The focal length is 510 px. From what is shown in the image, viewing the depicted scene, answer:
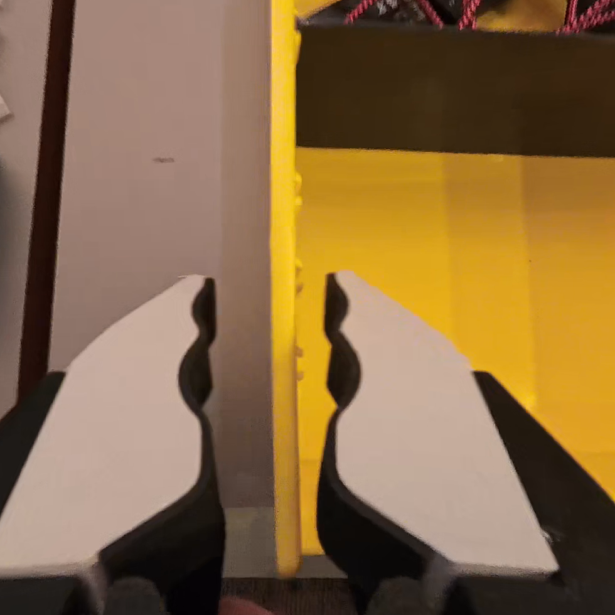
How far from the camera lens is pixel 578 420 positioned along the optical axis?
0.727 feet

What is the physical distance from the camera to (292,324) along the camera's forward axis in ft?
0.380

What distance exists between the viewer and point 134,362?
0.302ft

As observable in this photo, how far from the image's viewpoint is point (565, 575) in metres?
0.062

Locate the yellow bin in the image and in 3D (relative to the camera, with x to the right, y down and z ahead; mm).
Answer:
(284,174), at (-6, -32, 123)

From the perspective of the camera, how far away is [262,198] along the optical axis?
214 millimetres

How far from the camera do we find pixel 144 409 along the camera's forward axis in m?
0.082

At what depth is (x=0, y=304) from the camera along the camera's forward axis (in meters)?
0.202

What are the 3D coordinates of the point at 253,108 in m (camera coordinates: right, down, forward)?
(-0.025, -0.085, 0.219)

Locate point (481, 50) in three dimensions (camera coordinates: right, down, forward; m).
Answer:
(0.052, -0.077, 0.160)

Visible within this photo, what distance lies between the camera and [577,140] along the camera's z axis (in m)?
0.221
